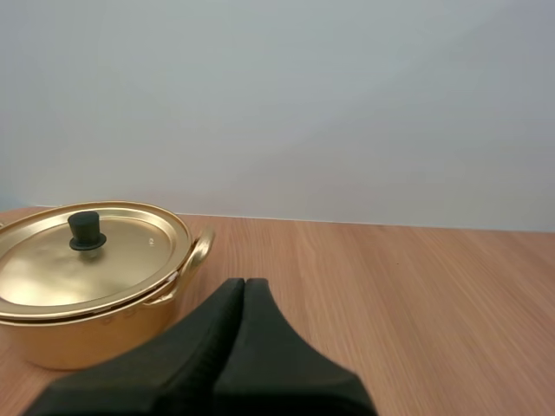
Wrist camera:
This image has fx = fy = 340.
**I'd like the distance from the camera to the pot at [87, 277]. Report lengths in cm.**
24.2

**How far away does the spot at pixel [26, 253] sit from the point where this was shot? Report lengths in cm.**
26.3

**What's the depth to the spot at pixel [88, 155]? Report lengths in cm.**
44.9

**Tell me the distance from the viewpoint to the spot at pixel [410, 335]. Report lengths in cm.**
31.8

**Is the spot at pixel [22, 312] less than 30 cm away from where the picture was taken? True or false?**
true

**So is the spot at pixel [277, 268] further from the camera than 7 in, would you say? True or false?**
true

